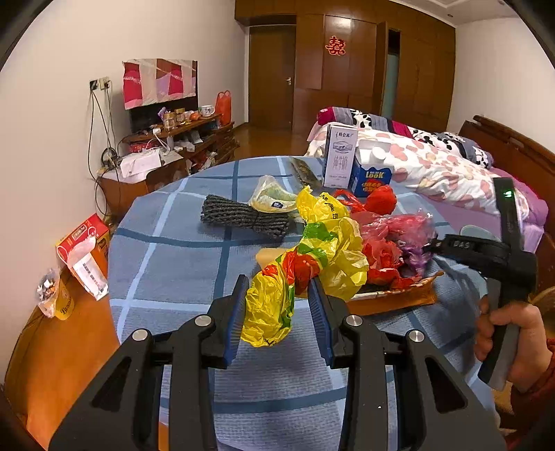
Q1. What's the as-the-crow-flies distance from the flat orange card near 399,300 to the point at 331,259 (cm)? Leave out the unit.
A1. 13.7

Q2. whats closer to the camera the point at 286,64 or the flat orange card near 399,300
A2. flat orange card near 399,300

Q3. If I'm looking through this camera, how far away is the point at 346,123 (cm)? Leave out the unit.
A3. 147.7

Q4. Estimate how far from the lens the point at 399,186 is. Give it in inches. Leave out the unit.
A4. 17.2

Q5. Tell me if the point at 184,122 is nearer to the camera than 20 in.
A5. no

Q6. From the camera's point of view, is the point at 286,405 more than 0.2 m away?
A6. no

